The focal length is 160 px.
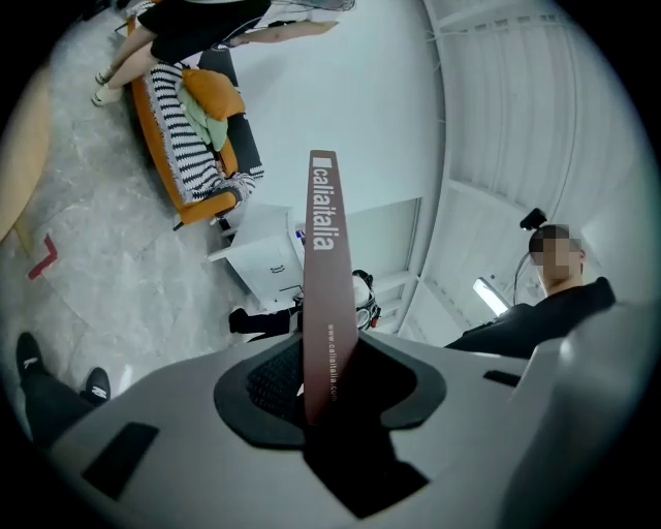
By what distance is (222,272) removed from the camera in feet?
4.34

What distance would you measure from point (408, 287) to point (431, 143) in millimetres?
2675

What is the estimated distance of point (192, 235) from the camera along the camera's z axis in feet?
3.29

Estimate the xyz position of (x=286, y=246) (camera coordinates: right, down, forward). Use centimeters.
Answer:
(-33.5, -11.3, 126.0)

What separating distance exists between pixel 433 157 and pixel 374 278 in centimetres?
217.2

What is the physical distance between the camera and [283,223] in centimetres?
130.9

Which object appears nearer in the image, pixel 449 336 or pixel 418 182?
pixel 418 182

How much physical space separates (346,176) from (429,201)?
1.33 meters

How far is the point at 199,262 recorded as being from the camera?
3.388 ft

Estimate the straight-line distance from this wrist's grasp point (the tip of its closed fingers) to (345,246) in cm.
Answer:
6.4

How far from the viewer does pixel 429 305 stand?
2.78 metres

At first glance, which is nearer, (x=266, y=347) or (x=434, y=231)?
(x=266, y=347)

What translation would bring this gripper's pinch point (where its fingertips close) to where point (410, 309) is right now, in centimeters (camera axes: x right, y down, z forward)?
(201.0, 114.6, 330.1)

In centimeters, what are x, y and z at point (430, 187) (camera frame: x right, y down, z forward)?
(139.0, -98.0, 176.6)

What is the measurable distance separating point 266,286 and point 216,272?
504 mm

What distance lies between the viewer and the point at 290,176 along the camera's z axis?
1.35 metres

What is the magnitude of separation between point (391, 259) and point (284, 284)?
196.8cm

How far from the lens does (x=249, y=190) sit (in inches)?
39.84

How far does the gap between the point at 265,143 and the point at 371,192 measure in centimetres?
119.6

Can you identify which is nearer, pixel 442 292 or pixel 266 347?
pixel 266 347

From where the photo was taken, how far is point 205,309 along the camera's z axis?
961mm

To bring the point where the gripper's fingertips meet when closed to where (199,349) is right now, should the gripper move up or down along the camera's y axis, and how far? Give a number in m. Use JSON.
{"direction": "down", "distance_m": 0.544}

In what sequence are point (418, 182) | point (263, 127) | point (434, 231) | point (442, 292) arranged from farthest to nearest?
1. point (442, 292)
2. point (434, 231)
3. point (418, 182)
4. point (263, 127)

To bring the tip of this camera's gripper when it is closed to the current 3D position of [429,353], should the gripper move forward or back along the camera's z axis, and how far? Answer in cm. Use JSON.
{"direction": "back", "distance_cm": 4.2}

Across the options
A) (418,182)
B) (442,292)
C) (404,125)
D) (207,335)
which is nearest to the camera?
(207,335)

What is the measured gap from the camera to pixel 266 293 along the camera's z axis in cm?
157.5

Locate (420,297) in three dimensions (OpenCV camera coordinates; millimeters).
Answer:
(2014, 798, 3004)
